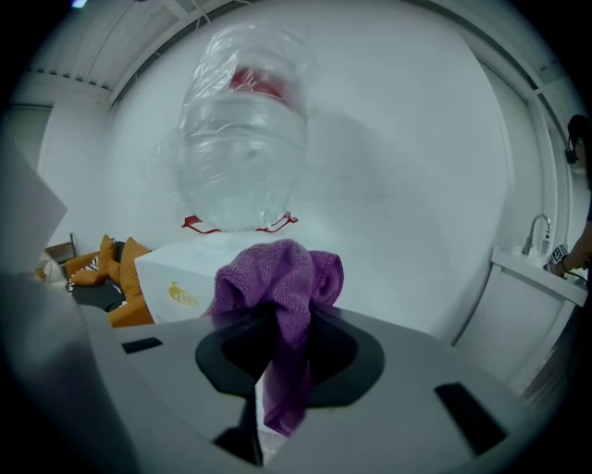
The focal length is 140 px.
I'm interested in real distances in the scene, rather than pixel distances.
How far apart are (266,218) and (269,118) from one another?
0.152 m

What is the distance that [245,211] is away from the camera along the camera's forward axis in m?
0.218

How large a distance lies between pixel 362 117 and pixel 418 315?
0.793 meters

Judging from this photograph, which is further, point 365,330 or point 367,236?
point 367,236

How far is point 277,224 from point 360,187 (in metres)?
0.328

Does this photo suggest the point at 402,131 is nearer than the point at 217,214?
No

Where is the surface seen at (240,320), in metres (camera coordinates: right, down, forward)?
(-0.032, 0.048, 0.067)

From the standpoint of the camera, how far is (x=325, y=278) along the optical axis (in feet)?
0.340

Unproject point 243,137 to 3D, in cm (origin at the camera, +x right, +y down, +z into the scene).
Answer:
(-7.2, -12.9, 15.8)

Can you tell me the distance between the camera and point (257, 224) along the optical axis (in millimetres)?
237

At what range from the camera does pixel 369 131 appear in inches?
15.30

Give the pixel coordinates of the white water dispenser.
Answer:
(180,277)

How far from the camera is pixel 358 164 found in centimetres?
41.5

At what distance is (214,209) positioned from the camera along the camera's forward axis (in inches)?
8.48

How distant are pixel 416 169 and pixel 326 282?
55.4cm

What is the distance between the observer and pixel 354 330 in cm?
6.0

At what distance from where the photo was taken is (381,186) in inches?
16.33

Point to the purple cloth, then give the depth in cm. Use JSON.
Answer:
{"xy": [283, 273], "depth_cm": 9.4}

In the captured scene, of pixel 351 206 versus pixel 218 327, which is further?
pixel 351 206
